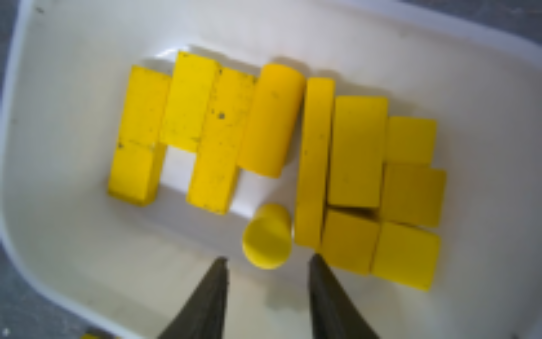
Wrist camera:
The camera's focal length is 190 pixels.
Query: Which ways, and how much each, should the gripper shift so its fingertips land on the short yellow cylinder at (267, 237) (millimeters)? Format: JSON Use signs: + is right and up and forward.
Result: {"right_mm": 0, "up_mm": 1, "forward_mm": 20}
